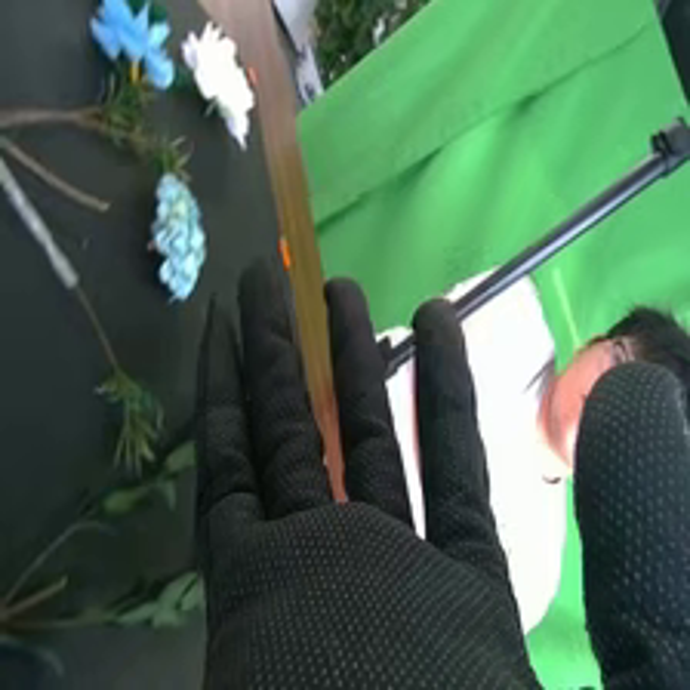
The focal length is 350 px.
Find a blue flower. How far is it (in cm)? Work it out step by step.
Pixel: (177, 232)
Opposite edges: (156, 240), (201, 231)
Size in the image = sqrt((201 - 156)^2 + (240 - 231)^2) = 46 px
Real size ≈ 2.7 cm
Distance = focal length * real size / size in the image = 350 * 2.7 / 46 = 20.5 cm
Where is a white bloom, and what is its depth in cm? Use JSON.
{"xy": [211, 56], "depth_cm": 32.0}
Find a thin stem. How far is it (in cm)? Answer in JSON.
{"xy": [53, 180], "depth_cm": 17.6}
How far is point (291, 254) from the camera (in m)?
0.444
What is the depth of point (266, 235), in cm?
39.1
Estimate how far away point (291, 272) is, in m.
0.431
